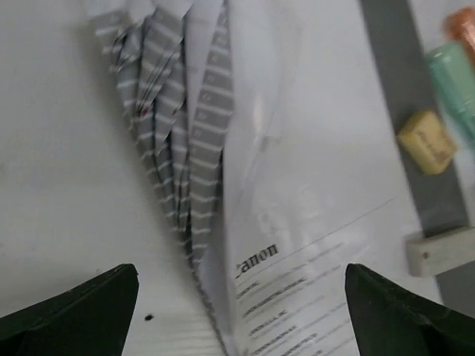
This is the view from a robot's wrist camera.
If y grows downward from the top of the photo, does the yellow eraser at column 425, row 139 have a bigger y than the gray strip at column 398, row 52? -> yes
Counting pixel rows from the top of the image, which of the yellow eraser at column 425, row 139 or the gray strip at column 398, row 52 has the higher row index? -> the yellow eraser
